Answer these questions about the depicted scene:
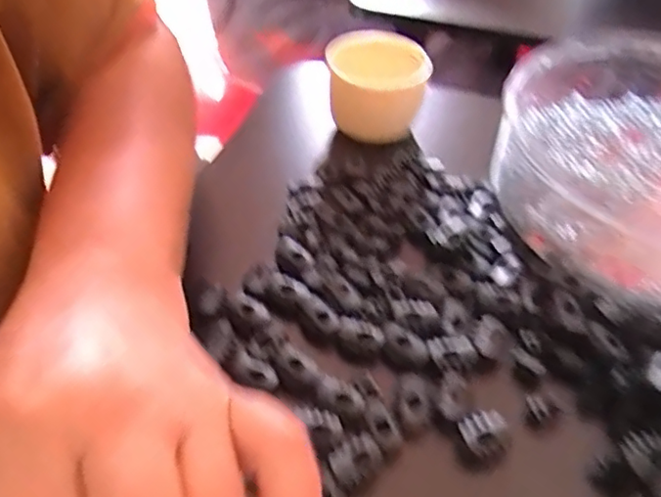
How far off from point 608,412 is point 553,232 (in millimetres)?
94

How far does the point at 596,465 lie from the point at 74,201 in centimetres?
23.9

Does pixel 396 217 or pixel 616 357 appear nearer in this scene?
pixel 616 357

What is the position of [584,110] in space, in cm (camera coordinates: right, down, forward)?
(16.8, -9.2, 39.8)

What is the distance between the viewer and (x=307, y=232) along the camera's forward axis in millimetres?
336

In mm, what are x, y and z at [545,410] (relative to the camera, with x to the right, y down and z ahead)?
(94, 71, 263)

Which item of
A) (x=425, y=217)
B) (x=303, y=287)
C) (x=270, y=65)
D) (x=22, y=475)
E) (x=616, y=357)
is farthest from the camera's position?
(x=270, y=65)

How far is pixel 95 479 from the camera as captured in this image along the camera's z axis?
0.139 m

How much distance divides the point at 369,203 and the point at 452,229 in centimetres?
5.4

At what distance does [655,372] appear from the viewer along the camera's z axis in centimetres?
25.5

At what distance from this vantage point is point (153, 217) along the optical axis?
255mm

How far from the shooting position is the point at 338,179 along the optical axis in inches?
14.59

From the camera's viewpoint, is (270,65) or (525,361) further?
(270,65)

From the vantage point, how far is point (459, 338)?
28.5 cm

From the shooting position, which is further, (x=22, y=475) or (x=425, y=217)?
(x=425, y=217)

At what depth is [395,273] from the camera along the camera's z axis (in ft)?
1.036

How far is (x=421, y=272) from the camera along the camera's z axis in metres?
0.317

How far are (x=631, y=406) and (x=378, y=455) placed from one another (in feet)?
0.364

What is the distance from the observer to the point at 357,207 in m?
0.354

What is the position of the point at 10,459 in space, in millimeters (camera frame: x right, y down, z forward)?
(-75, 49, 140)

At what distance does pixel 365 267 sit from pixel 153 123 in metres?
0.129

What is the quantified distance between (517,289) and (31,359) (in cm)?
22.9

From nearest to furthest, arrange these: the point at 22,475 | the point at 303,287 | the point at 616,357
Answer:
1. the point at 22,475
2. the point at 616,357
3. the point at 303,287
